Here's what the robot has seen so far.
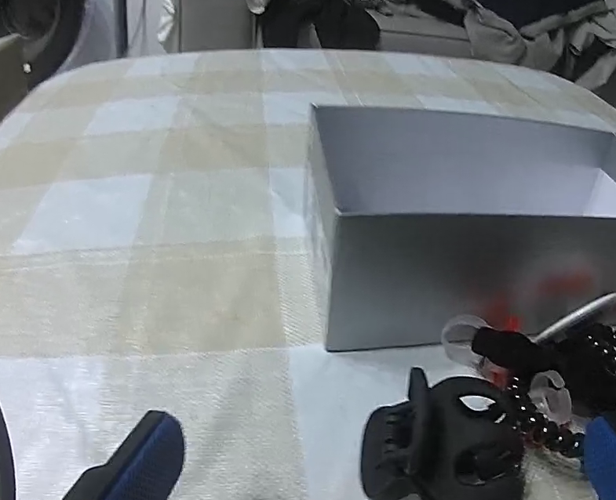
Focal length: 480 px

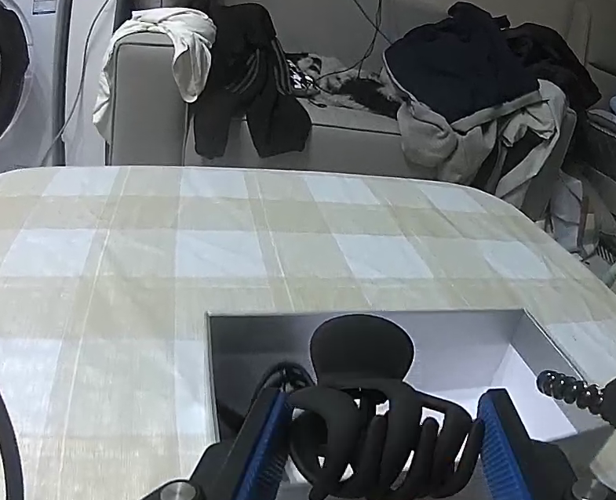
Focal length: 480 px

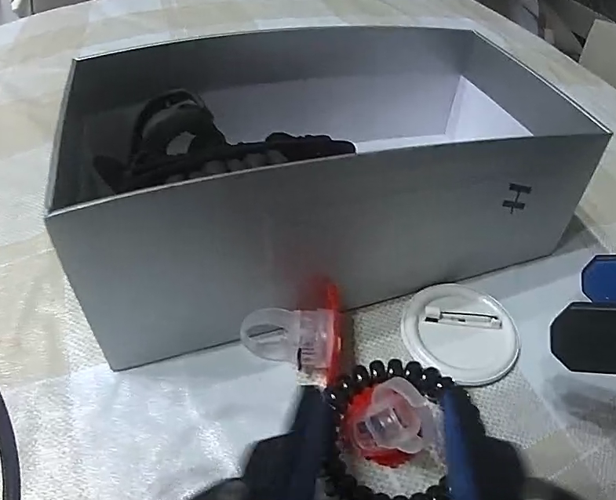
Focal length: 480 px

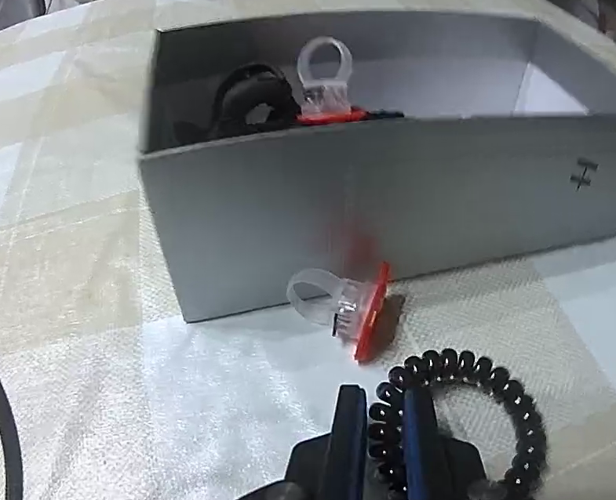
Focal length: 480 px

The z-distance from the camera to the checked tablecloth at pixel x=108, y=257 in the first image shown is 0.227m.
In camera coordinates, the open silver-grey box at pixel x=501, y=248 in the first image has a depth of 0.161m.
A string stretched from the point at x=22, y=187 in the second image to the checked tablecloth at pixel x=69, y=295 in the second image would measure 0.210m.
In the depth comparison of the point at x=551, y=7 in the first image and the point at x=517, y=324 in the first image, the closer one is the point at x=517, y=324 in the first image.
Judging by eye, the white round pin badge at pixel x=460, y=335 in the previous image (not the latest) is 0.155m from the camera.
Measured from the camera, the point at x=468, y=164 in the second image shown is 1.235m away.
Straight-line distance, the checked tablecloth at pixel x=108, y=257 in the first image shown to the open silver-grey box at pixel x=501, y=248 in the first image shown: 0.181m.
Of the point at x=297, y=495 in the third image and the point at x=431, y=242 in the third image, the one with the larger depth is the point at x=431, y=242 in the third image.
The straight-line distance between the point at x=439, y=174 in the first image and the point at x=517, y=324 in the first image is 0.096m.
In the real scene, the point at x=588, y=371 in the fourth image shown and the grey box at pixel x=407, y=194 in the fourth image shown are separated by 0.083m, point to point.
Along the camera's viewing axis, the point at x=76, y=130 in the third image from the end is 1.208m out.
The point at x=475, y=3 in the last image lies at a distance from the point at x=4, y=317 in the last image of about 0.463m.
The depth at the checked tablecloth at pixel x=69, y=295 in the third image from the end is 0.310m.
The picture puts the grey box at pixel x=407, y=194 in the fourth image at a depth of 0.135m.
